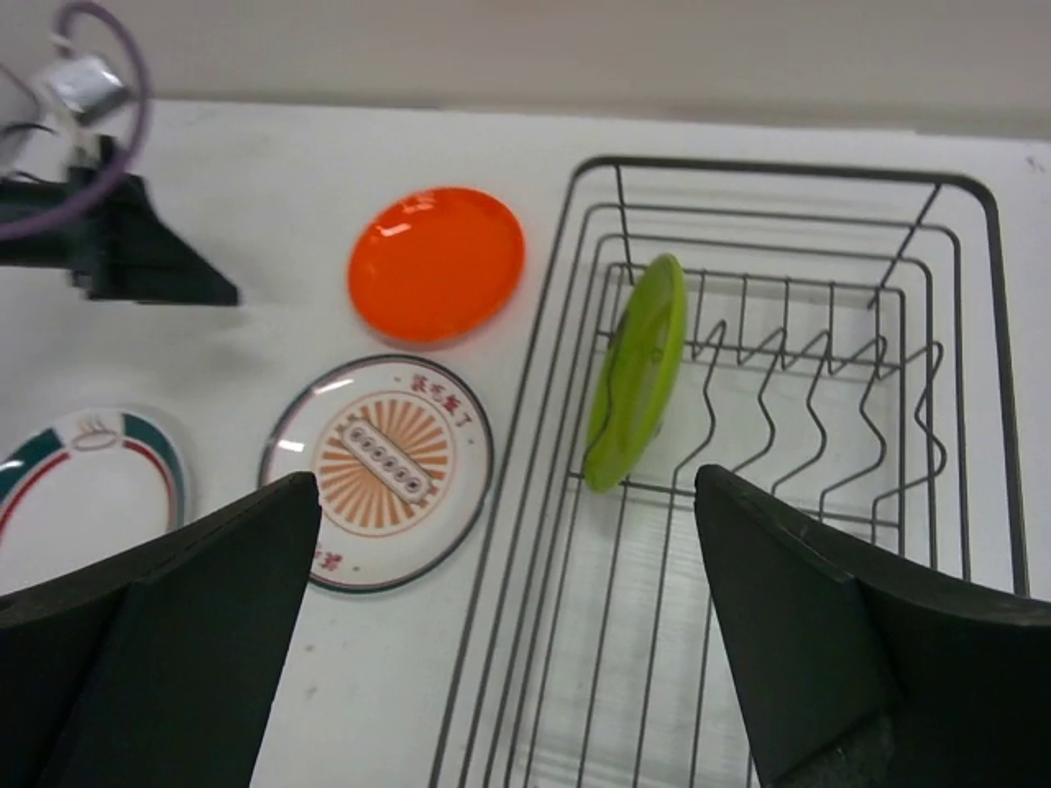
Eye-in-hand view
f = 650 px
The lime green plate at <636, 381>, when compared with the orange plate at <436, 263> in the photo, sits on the right.
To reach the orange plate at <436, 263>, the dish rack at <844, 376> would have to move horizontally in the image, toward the left.
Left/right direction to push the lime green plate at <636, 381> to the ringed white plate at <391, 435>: left.
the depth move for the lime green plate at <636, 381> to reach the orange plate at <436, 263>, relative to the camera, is farther
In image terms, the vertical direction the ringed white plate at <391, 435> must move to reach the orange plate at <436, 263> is up.
